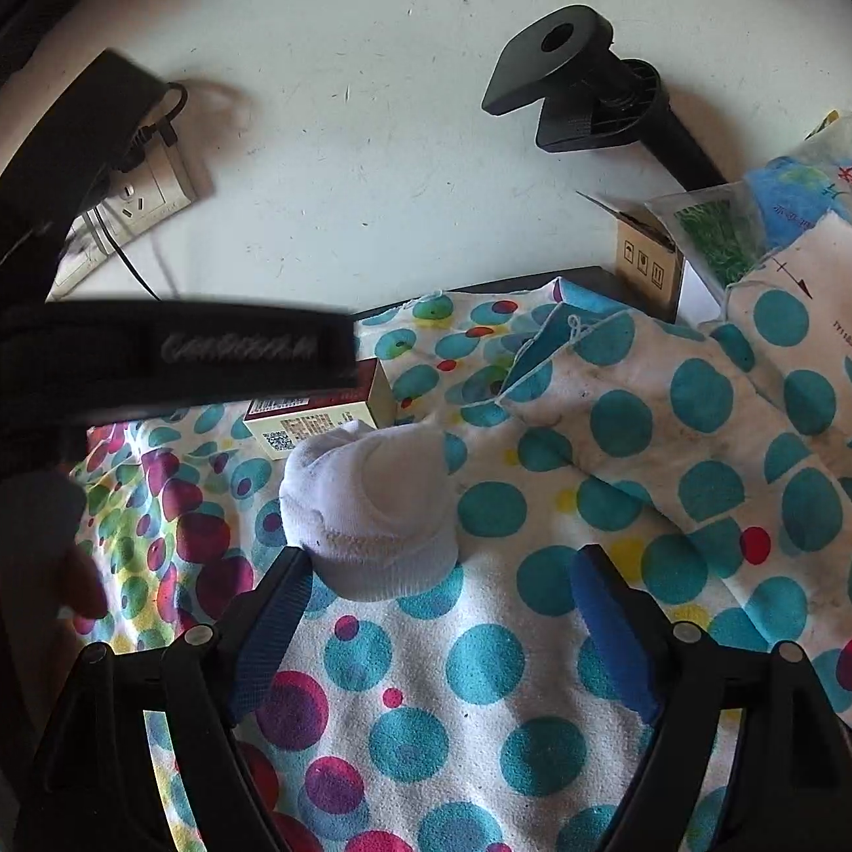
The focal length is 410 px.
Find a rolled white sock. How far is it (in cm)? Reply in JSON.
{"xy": [371, 517], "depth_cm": 10.6}
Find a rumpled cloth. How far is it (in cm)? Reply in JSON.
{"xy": [495, 662], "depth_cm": 10.5}
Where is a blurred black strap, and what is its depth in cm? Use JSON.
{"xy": [179, 354], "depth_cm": 5.7}
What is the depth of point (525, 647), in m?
0.11
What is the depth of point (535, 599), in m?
0.12
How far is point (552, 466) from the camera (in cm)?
14.4
